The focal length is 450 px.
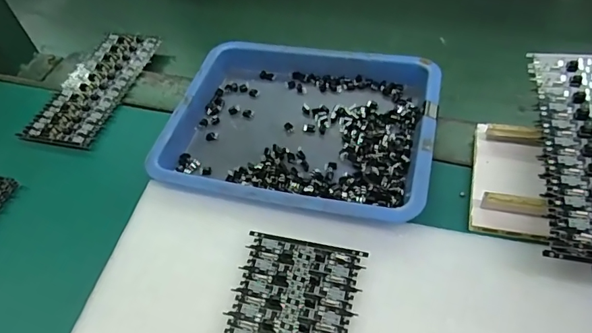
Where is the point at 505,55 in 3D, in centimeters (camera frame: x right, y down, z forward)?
(21.6, -11.4, 46.5)

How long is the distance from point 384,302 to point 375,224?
0.05m

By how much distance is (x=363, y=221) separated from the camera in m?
0.31

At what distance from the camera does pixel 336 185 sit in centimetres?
34.4

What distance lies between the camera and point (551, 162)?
0.29 metres

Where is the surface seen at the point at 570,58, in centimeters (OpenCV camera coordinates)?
(20.8, -8.2, 34.2)

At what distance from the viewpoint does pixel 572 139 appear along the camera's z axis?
0.988 ft

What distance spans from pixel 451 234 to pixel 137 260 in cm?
21.8

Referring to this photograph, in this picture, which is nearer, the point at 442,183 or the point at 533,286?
the point at 533,286

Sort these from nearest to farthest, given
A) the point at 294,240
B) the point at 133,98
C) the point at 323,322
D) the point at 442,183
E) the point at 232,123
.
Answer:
the point at 323,322
the point at 294,240
the point at 442,183
the point at 232,123
the point at 133,98

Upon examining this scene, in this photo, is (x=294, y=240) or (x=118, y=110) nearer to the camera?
(x=294, y=240)

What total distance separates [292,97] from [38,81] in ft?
0.93

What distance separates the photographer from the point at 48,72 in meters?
0.49

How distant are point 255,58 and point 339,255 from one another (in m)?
0.23

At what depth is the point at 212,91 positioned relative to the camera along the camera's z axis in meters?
0.43

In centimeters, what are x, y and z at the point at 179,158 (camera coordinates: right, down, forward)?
(-9.9, -0.7, 38.0)

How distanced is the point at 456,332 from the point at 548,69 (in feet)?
0.69

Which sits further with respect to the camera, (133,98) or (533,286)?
(133,98)

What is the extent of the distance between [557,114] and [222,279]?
257 mm

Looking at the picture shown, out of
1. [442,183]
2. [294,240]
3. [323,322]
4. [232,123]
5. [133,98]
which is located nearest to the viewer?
[323,322]

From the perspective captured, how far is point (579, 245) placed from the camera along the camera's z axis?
25.9 cm

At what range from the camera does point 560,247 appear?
0.26 metres

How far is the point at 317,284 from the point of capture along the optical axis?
11.48 inches
